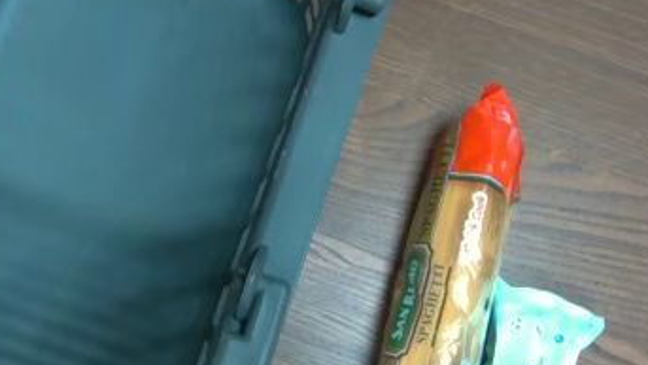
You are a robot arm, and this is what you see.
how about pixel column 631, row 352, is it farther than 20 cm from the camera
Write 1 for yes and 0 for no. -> 1
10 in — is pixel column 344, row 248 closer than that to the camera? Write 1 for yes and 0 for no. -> 0
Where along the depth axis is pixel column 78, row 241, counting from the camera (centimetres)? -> 41.4 cm
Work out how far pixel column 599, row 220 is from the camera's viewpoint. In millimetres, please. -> 485 mm
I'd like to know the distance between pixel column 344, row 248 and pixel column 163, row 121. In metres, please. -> 0.161 m
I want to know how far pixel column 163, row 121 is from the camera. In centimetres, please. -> 43.9 cm
